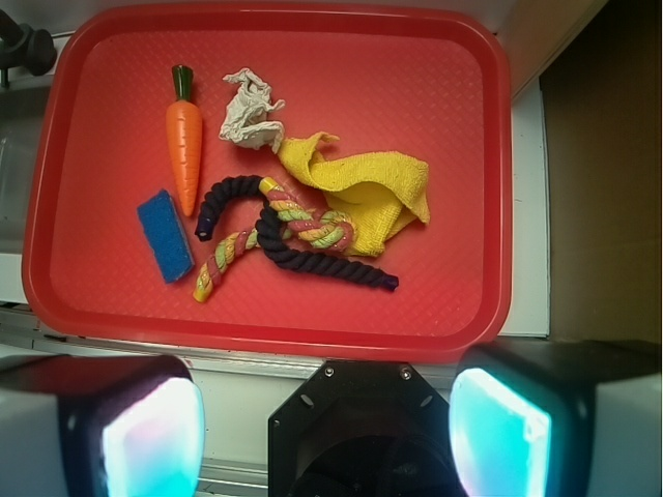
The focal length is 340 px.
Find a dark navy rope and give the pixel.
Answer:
(311, 257)

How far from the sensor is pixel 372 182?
25.8 centimetres

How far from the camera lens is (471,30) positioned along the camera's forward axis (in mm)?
290

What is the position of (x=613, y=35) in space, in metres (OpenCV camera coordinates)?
(0.208, -0.152, 0.206)

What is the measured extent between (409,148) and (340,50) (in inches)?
4.47

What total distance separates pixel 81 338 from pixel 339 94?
319 mm

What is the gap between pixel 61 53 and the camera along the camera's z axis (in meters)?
0.310

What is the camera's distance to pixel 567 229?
0.271 m

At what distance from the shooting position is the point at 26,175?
1.055 ft

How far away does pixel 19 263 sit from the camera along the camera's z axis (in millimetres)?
314

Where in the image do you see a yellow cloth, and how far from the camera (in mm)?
(368, 191), 263 mm

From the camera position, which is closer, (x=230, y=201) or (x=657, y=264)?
(x=657, y=264)

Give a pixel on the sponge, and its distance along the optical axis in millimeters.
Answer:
[164,234], 288 millimeters

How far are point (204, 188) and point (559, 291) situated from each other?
318mm

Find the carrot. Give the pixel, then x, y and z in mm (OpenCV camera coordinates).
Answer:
(184, 143), at (-111, -94, 287)

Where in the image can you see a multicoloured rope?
(281, 233)

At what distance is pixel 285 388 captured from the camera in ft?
0.932

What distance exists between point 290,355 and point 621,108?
0.992 ft

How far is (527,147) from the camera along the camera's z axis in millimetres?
297

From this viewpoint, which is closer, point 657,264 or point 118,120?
point 657,264

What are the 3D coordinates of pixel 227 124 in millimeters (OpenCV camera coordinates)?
(-70, -104, 272)
